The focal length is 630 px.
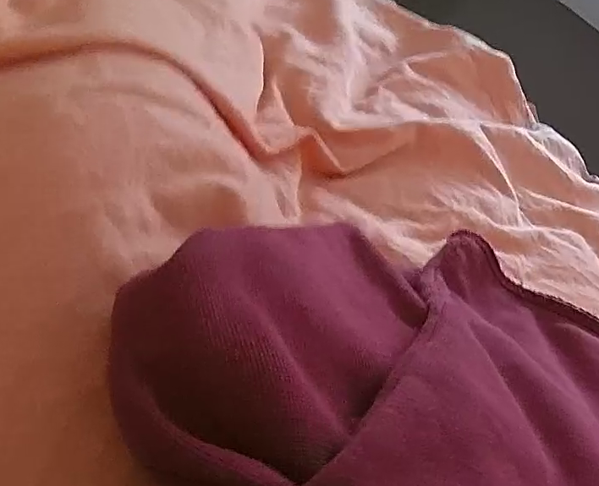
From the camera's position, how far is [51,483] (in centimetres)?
13.5

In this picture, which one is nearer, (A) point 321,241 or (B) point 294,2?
(A) point 321,241

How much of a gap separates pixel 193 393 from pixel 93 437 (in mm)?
29

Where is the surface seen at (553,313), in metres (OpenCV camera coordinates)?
(0.127, 0.033, 0.300)

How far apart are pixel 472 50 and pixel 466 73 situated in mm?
49

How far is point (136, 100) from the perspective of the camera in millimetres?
220

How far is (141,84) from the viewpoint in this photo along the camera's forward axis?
0.23m

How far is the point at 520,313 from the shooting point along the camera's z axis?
0.29 metres

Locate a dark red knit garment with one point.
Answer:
[485,438]

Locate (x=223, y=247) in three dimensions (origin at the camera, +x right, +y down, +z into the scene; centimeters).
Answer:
(-2.0, 0.1, 16.7)

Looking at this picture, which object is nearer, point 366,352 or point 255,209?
point 366,352

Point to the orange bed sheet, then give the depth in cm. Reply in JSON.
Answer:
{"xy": [19, 133], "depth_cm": 18.8}

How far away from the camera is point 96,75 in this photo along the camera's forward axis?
22.1cm

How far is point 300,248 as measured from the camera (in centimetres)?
20.2

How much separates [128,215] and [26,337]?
1.90 inches

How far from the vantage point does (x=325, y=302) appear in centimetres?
18.6

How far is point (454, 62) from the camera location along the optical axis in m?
0.68

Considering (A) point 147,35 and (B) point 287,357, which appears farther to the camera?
(A) point 147,35

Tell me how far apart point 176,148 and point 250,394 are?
0.11m
